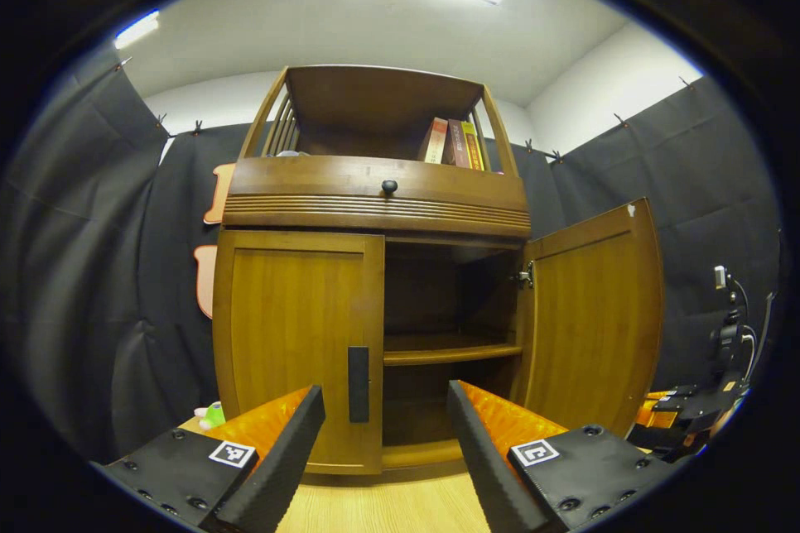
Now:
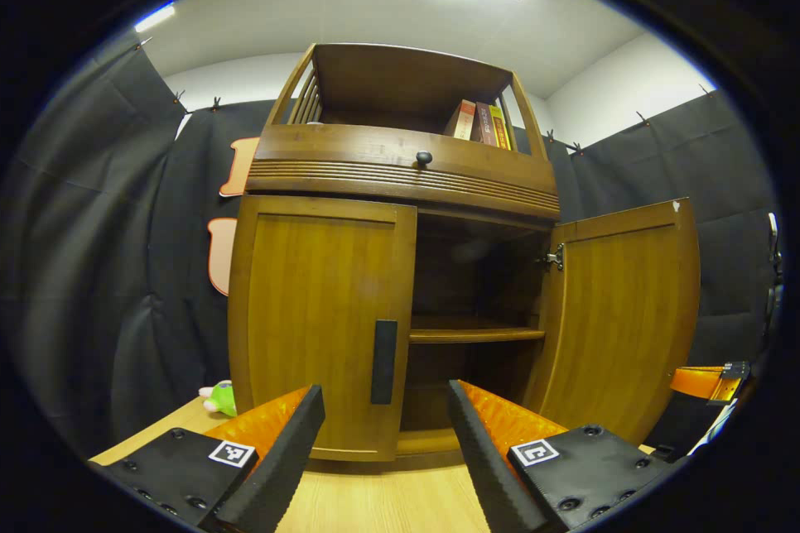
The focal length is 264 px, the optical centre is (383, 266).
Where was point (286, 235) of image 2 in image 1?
[262, 269]
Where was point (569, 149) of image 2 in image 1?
[548, 157]
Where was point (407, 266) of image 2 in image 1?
[377, 294]
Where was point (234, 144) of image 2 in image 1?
[216, 170]
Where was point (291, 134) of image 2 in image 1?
[263, 167]
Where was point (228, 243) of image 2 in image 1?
[210, 274]
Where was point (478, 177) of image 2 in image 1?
[445, 201]
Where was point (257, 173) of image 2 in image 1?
[232, 208]
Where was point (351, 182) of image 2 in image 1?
[321, 215]
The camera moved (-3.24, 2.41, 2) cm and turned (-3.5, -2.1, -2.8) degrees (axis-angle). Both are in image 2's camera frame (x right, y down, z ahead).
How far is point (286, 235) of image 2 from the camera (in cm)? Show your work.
Same point in image 1: (262, 269)
Lens distortion: too large to triangulate
Depth by eye ≈ 37.3 cm
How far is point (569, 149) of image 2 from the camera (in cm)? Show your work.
Same point in image 1: (548, 157)
Lens distortion: too large to triangulate
Depth by eye ≈ 108.8 cm
